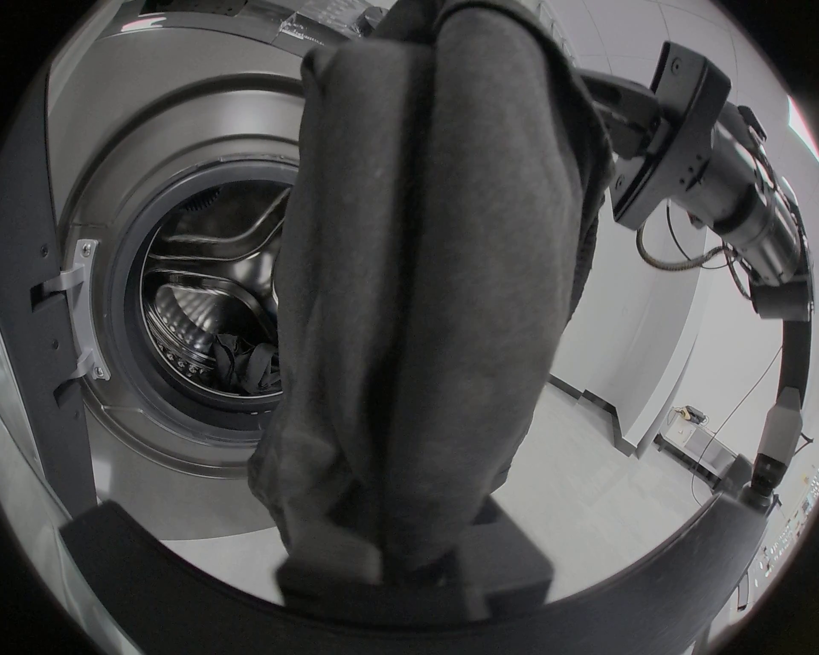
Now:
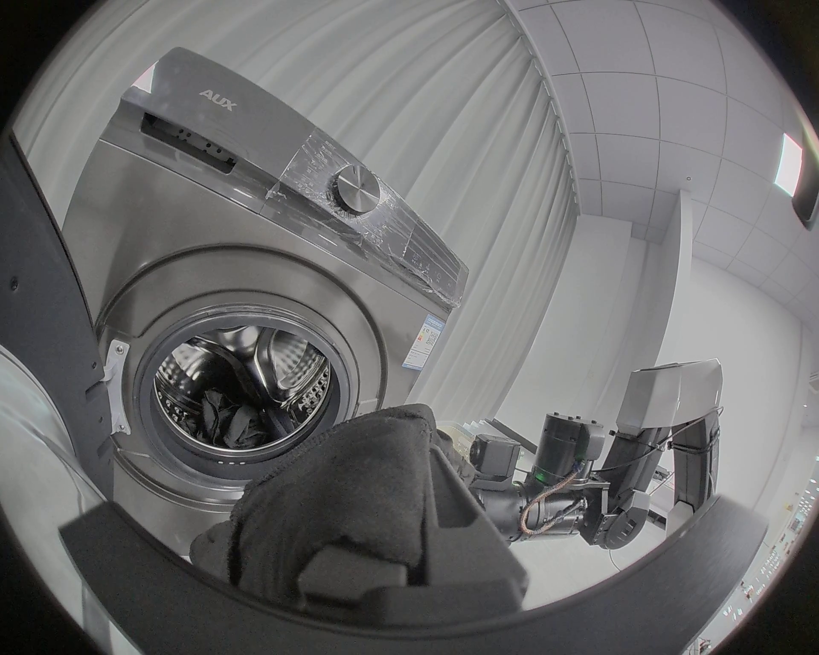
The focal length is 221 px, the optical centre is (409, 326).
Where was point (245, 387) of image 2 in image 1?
[268, 332]
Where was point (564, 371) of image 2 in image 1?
[599, 307]
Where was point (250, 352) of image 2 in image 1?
[268, 287]
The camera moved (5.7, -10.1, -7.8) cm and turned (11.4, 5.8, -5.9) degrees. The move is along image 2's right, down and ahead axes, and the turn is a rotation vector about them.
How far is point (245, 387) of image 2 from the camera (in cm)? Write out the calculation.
Same point in image 1: (268, 332)
Lens distortion: too large to triangulate
Depth ≈ 48.9 cm
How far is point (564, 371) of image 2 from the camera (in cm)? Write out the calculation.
Same point in image 1: (599, 307)
Lens distortion: too large to triangulate
Depth ≈ 203.8 cm
